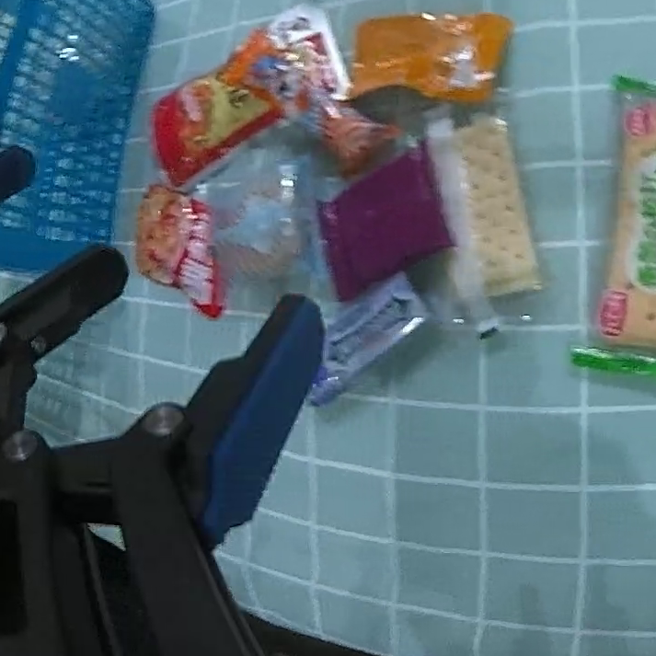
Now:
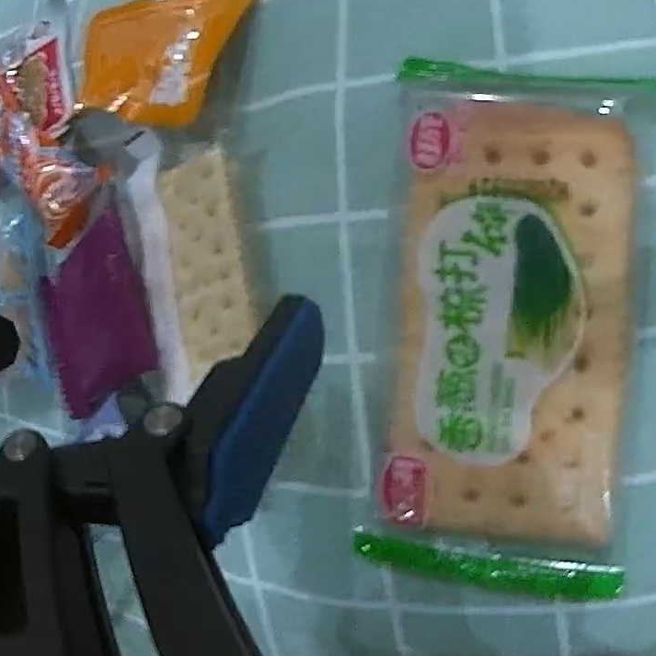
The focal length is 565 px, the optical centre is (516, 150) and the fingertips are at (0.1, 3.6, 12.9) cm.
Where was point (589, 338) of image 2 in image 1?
out of view
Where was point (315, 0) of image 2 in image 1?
[553, 35]
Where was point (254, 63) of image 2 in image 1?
[513, 68]
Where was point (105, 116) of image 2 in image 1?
[405, 91]
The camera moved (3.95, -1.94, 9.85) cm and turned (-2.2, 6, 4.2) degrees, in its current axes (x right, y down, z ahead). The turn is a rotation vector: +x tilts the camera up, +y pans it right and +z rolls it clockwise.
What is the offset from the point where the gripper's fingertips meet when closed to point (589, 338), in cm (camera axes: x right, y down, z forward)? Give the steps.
Same point in image 1: out of view, so can't triangulate
Estimated depth ≈ 10.7 cm
Right of the camera = (x - centre x) * depth / focal length = (589 - 516) * 10.7 / 565 = 1.4 cm
Down from the camera = (y - centre y) * depth / focal length = (338 - 150) * 10.7 / 565 = 3.6 cm
Offset = (right, down, depth) - fingertips = (1.4, 3.6, 10.7) - (0.1, 3.6, 12.9) = (1.3, 0.0, -2.2) cm
If I closed now, would that point be between the fingertips? yes
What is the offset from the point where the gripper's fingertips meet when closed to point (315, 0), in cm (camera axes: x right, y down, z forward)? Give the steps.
Same point in image 1: (553, 35)
Lens distortion: too large to triangulate
Estimated depth ≈ 13.7 cm
Right of the camera ≈ -5.3 cm
Down from the camera ≈ -3.9 cm
Offset = (right, down, depth) - fingertips = (-5.3, -3.9, 13.7) - (0.1, 3.6, 12.9) = (-5.4, -7.5, 0.8) cm
If I closed now, would that point be between the fingertips? no
